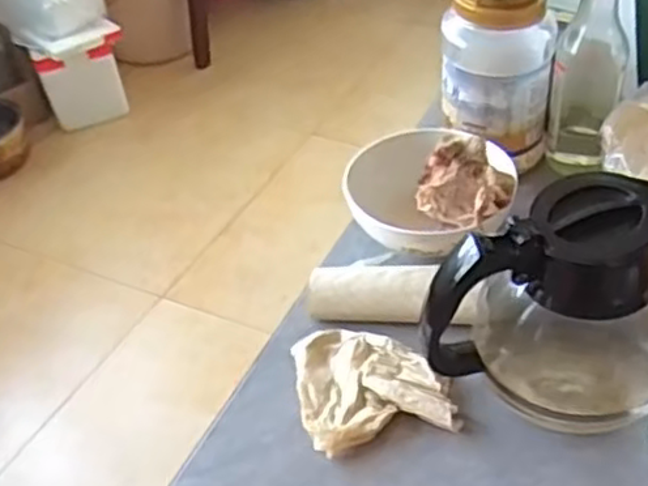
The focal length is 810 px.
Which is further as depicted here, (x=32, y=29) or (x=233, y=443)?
(x=32, y=29)

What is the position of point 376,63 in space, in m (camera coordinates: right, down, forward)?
(0.141, -0.446, 2.062)

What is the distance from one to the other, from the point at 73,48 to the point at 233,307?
28.37 inches

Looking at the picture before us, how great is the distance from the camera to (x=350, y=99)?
1972 millimetres

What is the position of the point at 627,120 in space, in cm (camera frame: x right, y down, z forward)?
(27.3, -10.9, 70.5)

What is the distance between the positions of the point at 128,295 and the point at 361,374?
3.406 ft

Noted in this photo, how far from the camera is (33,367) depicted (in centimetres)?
152.2

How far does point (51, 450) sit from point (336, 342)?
0.878 meters

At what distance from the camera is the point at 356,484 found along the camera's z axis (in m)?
0.582

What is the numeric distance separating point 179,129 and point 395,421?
1485 millimetres

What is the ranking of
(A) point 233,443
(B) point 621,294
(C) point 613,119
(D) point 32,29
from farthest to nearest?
(D) point 32,29 > (C) point 613,119 > (A) point 233,443 > (B) point 621,294

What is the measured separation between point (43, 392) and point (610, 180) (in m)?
1.184

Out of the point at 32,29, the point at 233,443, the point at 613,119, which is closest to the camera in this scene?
the point at 233,443

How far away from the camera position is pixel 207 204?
5.849 feet

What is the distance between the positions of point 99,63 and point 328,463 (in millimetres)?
1500

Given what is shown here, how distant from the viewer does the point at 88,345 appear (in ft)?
5.010

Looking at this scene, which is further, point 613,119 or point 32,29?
point 32,29

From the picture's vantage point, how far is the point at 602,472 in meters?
0.565

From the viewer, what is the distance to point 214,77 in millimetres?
2133

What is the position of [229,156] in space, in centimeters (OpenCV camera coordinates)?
(-20.5, -19.3, 190.1)

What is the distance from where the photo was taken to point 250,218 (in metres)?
1.721

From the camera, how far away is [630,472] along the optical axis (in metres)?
0.562
